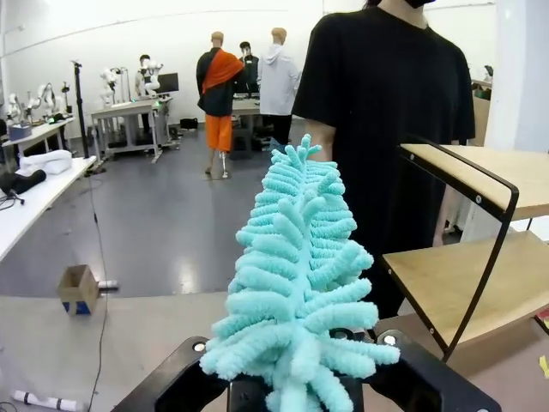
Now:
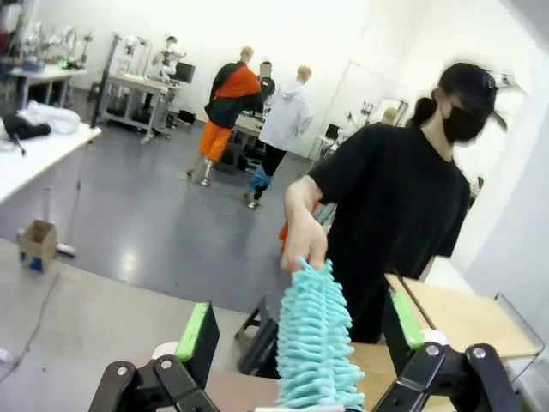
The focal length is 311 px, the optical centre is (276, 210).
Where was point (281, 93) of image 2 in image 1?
[265, 61]
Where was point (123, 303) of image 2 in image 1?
[177, 315]
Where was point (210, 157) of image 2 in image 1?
[221, 149]
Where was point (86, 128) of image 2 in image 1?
[80, 160]
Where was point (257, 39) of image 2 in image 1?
[225, 24]
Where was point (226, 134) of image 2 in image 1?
[228, 121]
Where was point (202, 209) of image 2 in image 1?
[230, 199]
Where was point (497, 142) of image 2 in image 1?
[491, 30]
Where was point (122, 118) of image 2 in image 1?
[125, 147]
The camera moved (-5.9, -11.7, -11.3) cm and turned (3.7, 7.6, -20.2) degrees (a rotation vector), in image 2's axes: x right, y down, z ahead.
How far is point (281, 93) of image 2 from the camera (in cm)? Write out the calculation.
Same point in image 1: (265, 61)
Lens distortion: too large to triangulate
Depth by eye ≈ 305.1 cm
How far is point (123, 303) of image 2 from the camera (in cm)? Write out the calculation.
Same point in image 1: (177, 315)
Lens distortion: too large to triangulate
Depth by eye ≈ 166.7 cm
